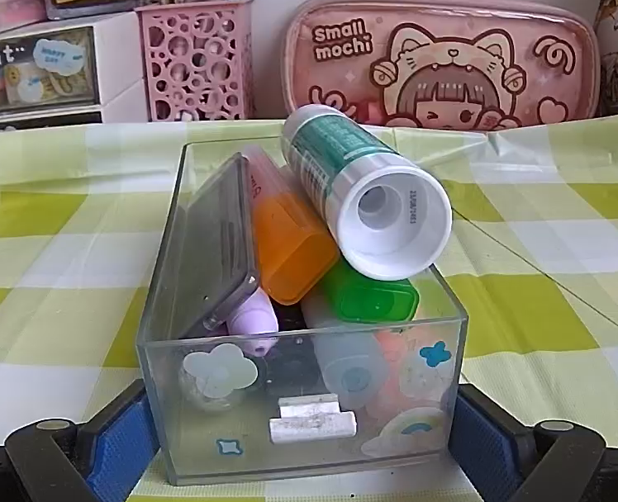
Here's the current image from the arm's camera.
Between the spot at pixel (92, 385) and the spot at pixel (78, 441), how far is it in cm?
8.1 cm.
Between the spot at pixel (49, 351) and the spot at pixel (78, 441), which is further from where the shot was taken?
The spot at pixel (49, 351).
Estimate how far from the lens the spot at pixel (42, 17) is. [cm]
39.7 cm.
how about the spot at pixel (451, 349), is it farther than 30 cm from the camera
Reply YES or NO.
NO.
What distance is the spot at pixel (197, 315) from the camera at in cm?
14.5 cm.
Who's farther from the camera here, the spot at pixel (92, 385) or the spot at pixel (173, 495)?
The spot at pixel (92, 385).
